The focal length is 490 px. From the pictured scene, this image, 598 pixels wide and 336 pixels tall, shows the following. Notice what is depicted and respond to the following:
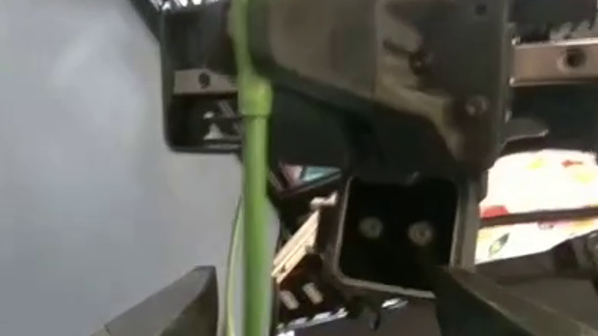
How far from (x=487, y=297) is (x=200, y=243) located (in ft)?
1.240

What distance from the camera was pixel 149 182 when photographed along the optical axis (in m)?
0.398

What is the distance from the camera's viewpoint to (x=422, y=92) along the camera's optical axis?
0.120 metres

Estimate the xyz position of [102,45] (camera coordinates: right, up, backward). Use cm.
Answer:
(-16.2, 10.1, -40.4)

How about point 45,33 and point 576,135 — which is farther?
point 45,33

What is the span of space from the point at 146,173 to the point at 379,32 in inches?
12.64

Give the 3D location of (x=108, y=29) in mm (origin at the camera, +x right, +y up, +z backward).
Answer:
(-163, 119, -420)

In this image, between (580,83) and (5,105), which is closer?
(580,83)

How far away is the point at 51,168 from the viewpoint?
30.1 cm

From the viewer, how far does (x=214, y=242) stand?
465 mm

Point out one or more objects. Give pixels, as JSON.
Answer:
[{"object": "stem", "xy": [248, 231]}]

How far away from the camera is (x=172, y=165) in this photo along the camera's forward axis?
441 millimetres

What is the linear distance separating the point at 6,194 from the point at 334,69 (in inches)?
9.05

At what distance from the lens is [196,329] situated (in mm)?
84

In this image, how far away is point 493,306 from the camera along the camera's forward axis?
82mm

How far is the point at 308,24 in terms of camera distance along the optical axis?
0.109 meters

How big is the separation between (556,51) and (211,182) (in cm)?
40.0

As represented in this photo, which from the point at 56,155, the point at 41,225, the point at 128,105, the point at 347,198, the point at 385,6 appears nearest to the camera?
the point at 385,6
